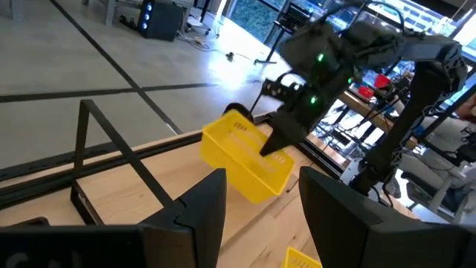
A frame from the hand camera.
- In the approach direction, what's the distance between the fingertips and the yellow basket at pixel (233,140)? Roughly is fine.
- 35 cm.
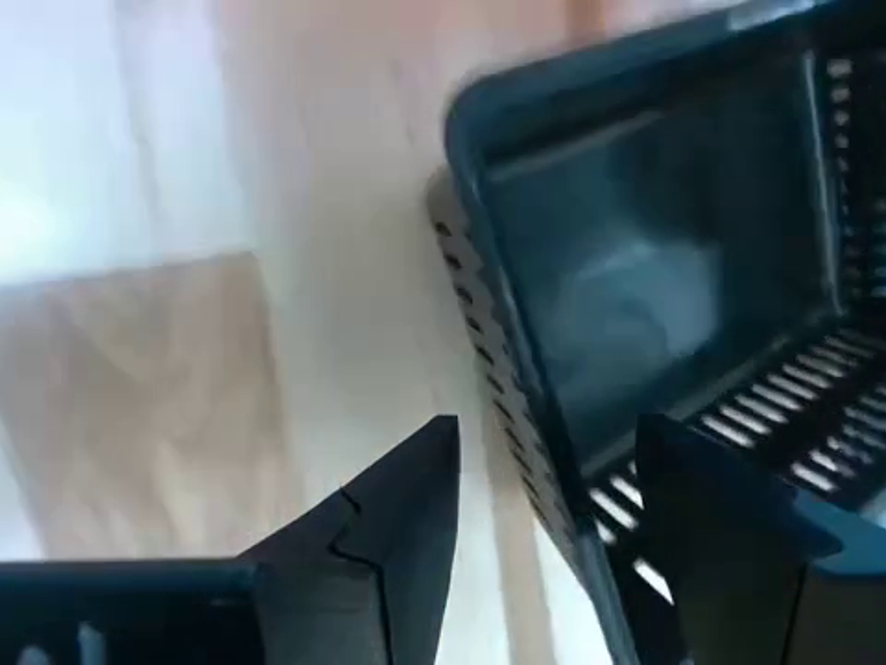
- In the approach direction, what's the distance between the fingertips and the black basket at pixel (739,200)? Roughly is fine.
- 8 cm.
